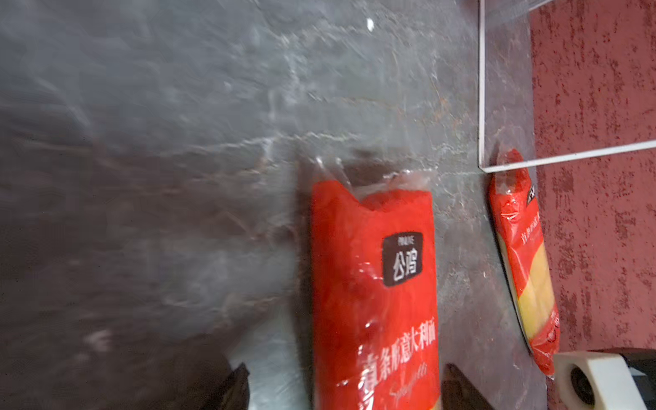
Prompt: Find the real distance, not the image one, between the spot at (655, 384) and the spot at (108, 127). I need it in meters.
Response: 0.26 metres

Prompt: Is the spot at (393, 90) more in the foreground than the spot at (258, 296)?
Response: no

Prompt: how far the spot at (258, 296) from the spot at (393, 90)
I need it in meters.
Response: 0.14 metres

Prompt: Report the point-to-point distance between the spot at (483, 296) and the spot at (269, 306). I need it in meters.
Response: 0.23 metres

